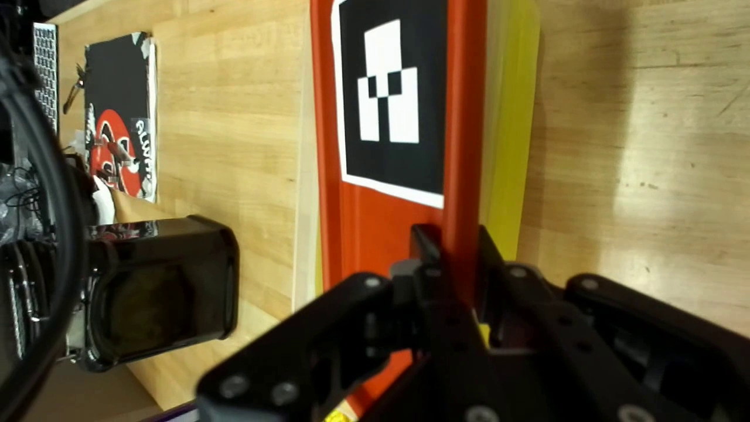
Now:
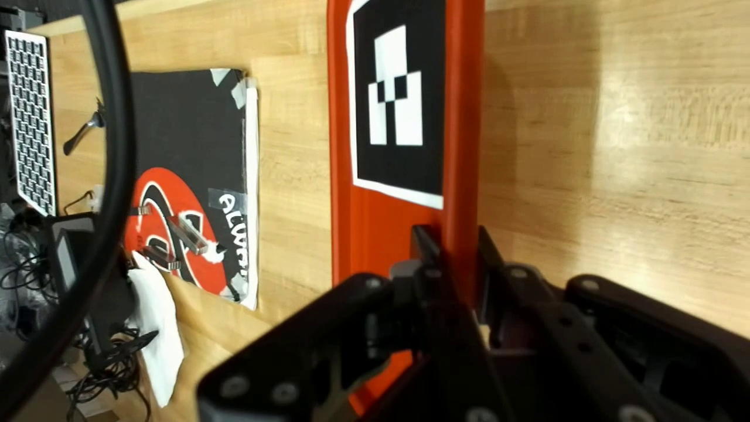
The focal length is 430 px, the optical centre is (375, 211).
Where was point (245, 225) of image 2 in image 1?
[149, 141]
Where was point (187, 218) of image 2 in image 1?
[121, 143]
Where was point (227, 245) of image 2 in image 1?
[140, 158]
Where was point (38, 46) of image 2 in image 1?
[51, 32]
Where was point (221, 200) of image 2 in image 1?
[137, 125]
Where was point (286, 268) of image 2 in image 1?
[168, 167]
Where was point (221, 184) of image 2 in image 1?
[136, 114]
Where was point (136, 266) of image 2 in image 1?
[97, 188]
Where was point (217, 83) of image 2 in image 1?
[134, 43]
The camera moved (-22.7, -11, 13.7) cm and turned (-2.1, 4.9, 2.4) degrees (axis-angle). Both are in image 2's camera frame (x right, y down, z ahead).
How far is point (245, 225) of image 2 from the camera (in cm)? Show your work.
Same point in image 1: (149, 141)
Lens distortion: small
With the camera's turn undone = (149, 141) rotated by (2.1, -4.9, -2.4) degrees = (95, 132)
Parallax in x = 95 − 245 = -150 px
Pixels from centre = 95 − 375 = -280 px
Depth = (focal length × move right − pixels from centre × move ahead) / parallax = (430 × (-22.7) − (-280) × 13.7) / (-150) = (-9761 − (-3836)) / (-150) = -5925 / (-150) = 39.5 cm
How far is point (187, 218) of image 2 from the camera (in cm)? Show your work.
Same point in image 1: (121, 143)
Lens distortion: small
With the camera's turn undone = (121, 143) rotated by (2.1, -4.9, -2.4) degrees = (64, 135)
Parallax in x = 64 − 187 = -123 px
Pixels from centre = 64 − 375 = -311 px
Depth = (focal length × move right − pixels from centre × move ahead) / parallax = (430 × (-22.7) − (-311) × 13.7) / (-123) = (-9761 − (-4260.7)) / (-123) = -5500.3 / (-123) = 44.7 cm
